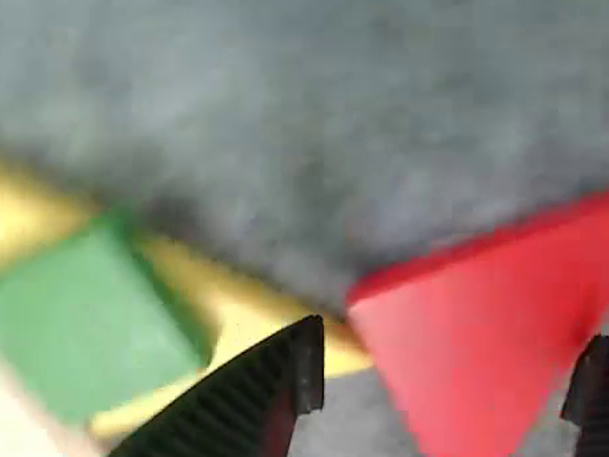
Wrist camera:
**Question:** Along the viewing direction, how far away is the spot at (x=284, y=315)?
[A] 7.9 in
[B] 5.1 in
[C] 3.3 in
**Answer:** B

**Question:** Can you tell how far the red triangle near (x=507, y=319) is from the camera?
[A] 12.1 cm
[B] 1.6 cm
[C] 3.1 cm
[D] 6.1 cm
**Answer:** A

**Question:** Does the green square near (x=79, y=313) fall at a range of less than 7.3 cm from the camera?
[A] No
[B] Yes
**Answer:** A

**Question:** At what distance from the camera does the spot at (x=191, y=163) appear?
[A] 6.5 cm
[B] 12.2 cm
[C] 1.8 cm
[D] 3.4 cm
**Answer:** B

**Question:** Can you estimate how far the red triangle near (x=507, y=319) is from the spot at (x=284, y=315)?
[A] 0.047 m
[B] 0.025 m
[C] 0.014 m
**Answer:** A

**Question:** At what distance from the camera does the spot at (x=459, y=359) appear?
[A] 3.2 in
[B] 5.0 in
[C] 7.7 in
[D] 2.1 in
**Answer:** B

